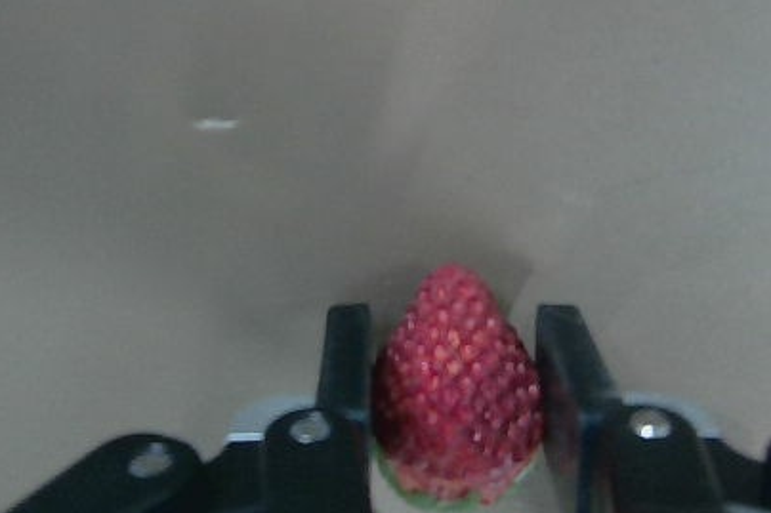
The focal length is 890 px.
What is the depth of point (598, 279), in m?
0.16
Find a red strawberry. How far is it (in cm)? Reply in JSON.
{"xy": [455, 380], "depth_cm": 13.9}
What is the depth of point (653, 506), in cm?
9.1
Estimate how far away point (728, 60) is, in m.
0.14
